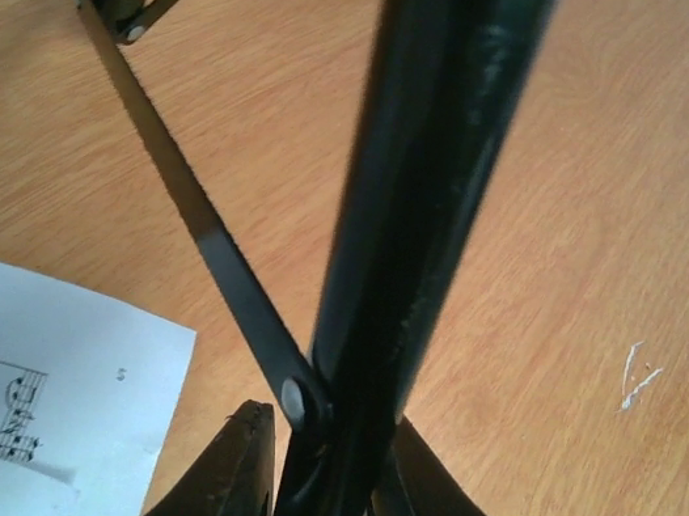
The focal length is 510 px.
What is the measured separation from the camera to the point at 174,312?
173 mm

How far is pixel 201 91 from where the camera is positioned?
7.71 inches

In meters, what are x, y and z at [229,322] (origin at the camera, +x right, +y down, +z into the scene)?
(-0.041, 0.023, 0.182)

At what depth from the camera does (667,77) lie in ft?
1.251

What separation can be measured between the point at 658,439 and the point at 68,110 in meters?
0.321

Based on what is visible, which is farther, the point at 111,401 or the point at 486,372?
the point at 486,372

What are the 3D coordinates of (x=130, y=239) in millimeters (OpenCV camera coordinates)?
(-73, -6, 171)

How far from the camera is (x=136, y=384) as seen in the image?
16.0 centimetres

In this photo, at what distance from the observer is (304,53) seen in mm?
225

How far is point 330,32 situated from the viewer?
0.771 feet

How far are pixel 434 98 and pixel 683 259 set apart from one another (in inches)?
13.97

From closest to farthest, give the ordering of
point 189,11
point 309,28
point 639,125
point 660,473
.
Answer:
point 189,11 → point 309,28 → point 660,473 → point 639,125

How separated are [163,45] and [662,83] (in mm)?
351

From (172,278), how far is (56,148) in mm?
58

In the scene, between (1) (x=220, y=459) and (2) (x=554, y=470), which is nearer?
(1) (x=220, y=459)

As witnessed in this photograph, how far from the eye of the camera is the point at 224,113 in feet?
0.652

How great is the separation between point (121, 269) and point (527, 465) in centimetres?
19.2

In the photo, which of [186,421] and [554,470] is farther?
[554,470]

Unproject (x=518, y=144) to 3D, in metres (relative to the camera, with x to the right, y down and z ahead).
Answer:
(0.094, -0.061, 0.282)

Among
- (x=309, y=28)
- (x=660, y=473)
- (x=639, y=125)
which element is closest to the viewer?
(x=309, y=28)

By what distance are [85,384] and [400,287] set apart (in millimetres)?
134

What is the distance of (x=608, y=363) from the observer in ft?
0.908

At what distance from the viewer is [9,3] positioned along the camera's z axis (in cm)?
16.7
